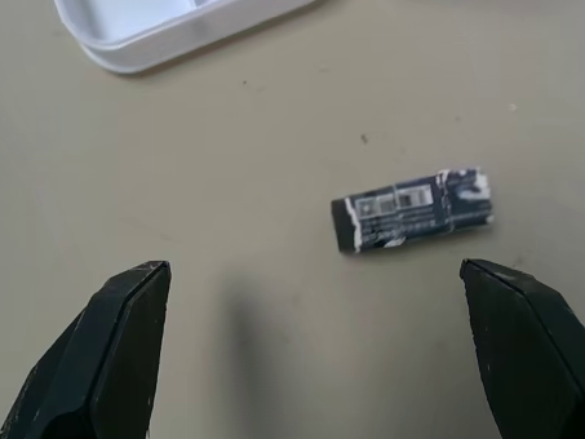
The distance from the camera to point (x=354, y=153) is 0.151 m.
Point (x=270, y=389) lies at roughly 0.143 m from the camera.
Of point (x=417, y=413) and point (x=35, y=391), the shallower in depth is point (x=35, y=391).
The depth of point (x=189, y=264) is 0.149 m.
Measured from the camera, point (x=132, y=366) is 0.092 m away.
